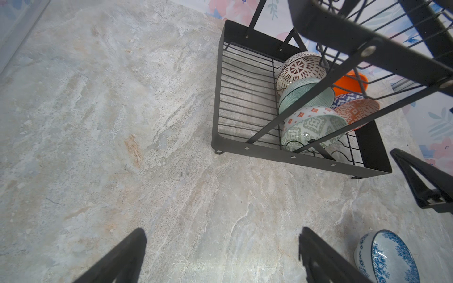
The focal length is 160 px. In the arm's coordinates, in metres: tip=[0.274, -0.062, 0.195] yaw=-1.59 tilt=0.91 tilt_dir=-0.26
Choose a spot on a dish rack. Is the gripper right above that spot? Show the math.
Dish rack: at (247, 122)
Going straight down, the gripper lands at: (187, 225)
Offset right in the picture ≈ 0.120 m
Offset up in the picture ≈ 0.198 m
Picture right, in the arm's axes = (cos(yaw), sin(yaw)) = (cos(-1.59), sin(-1.59)) = (-0.019, -1.000)
Picture up, in the arm's axes = (-sin(yaw), cos(yaw)) = (1.000, -0.019)
Move = offset right × picture right + offset up × picture up = 0.120 × (-0.019, -1.000) + 0.198 × (1.000, -0.019) = (0.196, -0.124) m
New position = tip + move = (0.274, -0.062) + (0.196, -0.124) = (0.470, -0.186) m
Length of the move = √(0.196² + (-0.124)²) = 0.232 m
Lined up (within 0.02 m)? 0.232 ≥ 0.02, so no
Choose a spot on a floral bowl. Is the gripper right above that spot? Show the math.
Floral bowl: at (313, 122)
Going straight down, the gripper lands at: (187, 225)
Offset right in the picture ≈ 0.212 m
Offset up in the picture ≈ 0.164 m
Picture right, in the arm's axes = (cos(yaw), sin(yaw)) = (cos(-1.59), sin(-1.59)) = (-0.019, -1.000)
Picture up, in the arm's axes = (-sin(yaw), cos(yaw)) = (1.000, -0.019)
Move = offset right × picture right + offset up × picture up = 0.212 × (-0.019, -1.000) + 0.164 × (1.000, -0.019) = (0.160, -0.215) m
New position = tip + move = (0.274, -0.062) + (0.160, -0.215) = (0.434, -0.277) m
Length of the move = √(0.160² + (-0.215)²) = 0.268 m
Lined up (within 0.02 m)? 0.268 ≥ 0.02, so no
